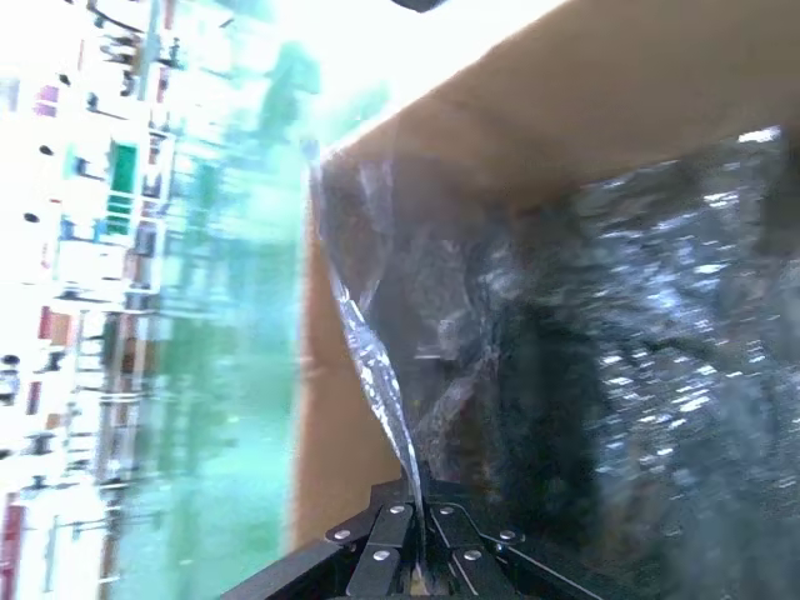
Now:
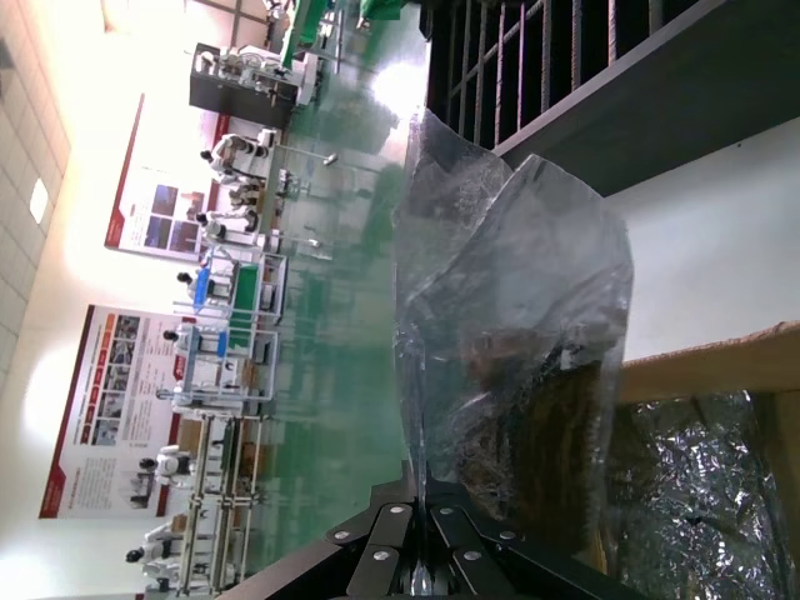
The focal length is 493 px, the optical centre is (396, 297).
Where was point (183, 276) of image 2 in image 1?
[45, 149]
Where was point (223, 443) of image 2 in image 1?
[102, 338]
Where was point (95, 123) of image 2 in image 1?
out of view
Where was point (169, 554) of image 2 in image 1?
[43, 452]
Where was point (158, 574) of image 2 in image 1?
[31, 472]
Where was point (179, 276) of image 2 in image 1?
[40, 149]
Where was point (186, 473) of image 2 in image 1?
[60, 369]
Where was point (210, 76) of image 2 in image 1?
out of view
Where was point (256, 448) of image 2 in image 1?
[142, 344]
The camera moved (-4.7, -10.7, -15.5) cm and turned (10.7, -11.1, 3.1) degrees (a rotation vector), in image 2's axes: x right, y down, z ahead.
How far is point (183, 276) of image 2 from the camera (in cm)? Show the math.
Same point in image 1: (45, 149)
Lens distortion: small
Corrected for the turn = (45, 149) rotated by (-10.7, 11.1, -3.1) degrees = (177, 269)
Parallax in y = 269 - 276 = -7 px, too small to triangulate
Depth ≈ 689.1 cm
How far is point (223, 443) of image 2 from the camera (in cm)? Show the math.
Same point in image 1: (102, 338)
Lens distortion: small
Corrected for the turn = (102, 338) rotated by (-10.7, 11.1, -3.1) degrees = (217, 438)
Parallax in x = 217 - 223 = -6 px, too small to triangulate
Depth ≈ 615.4 cm
